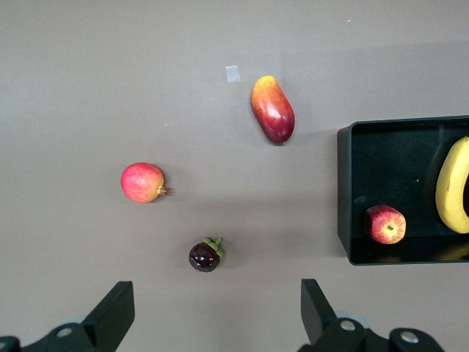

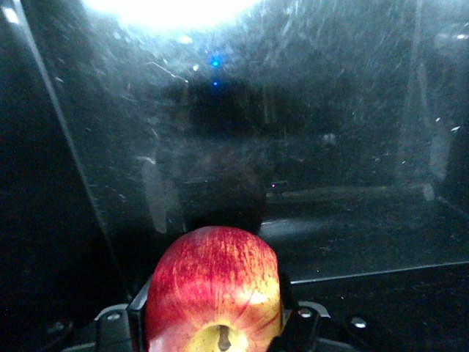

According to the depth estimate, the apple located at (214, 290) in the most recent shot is 12.4 cm from the camera.
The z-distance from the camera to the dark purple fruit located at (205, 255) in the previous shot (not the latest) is 54.5 cm.
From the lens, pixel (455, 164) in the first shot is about 50.3 cm away.
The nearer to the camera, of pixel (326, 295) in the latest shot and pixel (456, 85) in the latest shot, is pixel (456, 85) in the latest shot.
